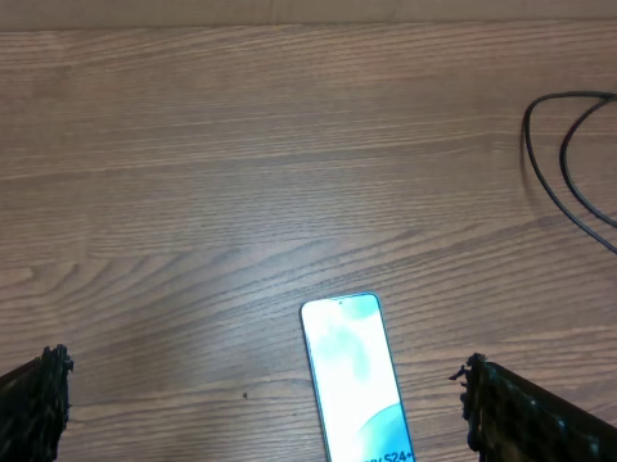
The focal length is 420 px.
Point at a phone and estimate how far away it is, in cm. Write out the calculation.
Position in the image: (363, 412)
Endpoints: (314, 390), (395, 375)
Apparent span = √((395 - 314)² + (390 - 375)²) = 82 px
True span ≈ 7.5 cm
Distance = focal length × true span / apparent span = 420 × 7.5 / 82 = 38.4 cm
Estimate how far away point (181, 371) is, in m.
0.36
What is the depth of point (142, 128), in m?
0.42
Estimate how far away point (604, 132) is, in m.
0.49
